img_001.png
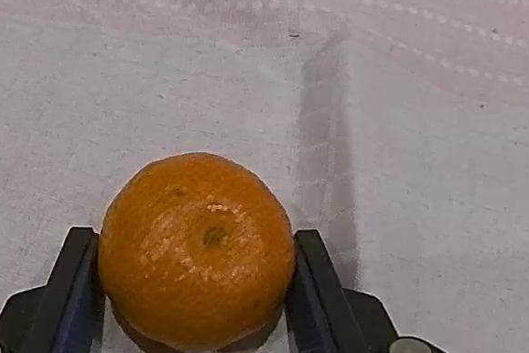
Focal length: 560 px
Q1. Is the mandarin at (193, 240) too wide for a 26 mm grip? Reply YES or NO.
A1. YES

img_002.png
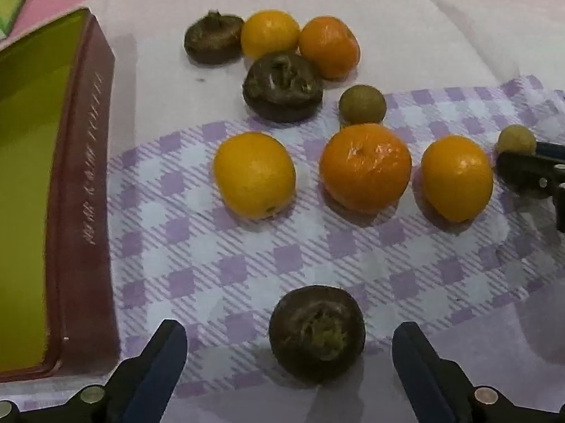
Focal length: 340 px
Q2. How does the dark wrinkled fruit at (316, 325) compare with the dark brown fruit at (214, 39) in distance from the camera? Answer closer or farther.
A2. Closer

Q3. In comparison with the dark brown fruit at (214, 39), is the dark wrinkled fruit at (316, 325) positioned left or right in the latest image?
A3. Right

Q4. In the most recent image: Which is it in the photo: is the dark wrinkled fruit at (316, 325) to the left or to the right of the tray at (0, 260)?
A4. Right

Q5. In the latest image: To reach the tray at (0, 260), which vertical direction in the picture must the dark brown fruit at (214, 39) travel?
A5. Down

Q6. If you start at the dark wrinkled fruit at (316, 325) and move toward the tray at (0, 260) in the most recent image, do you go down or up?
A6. Up

